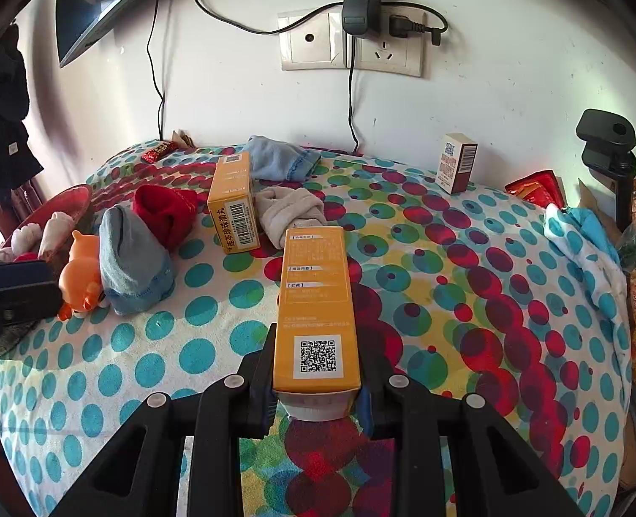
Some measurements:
point (x=281, y=165) depth value: 26.4 cm.
depth reading for point (x=295, y=398): 7.7 cm.
camera-to-point (x=309, y=284) distance: 9.9 cm.
Distance (point (x=501, y=429), point (x=295, y=398)): 6.6 cm.
further back: point (x=194, y=270) or point (x=501, y=429): Point (x=194, y=270).
camera range to point (x=383, y=299): 16.3 cm.
point (x=117, y=289) range from camera: 14.0 cm.
